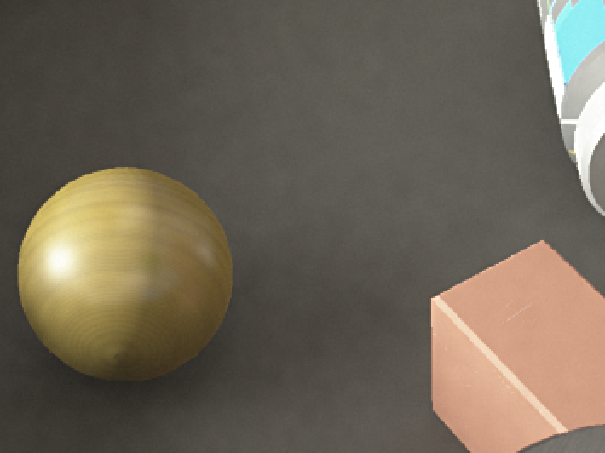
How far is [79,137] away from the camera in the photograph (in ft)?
1.672

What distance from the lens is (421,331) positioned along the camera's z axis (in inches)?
17.48

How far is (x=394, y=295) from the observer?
0.454 metres

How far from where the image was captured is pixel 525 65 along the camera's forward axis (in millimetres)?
519

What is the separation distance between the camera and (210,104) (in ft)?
1.694

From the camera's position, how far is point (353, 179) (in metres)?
0.488

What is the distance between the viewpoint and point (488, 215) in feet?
1.554
